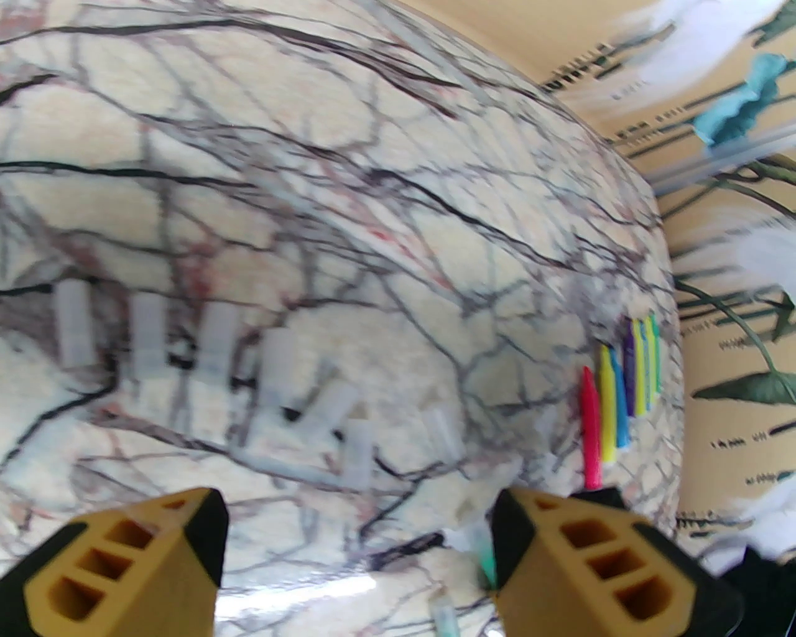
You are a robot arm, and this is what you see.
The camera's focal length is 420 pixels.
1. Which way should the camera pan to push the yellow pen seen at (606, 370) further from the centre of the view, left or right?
Left
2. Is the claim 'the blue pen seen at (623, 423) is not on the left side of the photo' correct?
Yes
